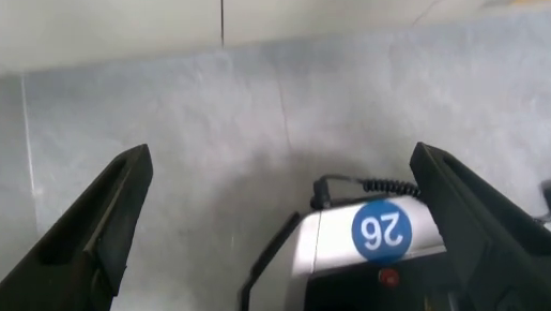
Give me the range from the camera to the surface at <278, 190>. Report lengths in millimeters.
777 mm
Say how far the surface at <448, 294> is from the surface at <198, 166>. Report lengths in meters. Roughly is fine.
0.53 m
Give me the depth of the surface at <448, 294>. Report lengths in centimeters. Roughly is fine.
55 cm
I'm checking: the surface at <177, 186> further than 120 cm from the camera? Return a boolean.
false
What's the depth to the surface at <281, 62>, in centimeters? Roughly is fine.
82 cm
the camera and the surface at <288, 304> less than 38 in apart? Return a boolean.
true
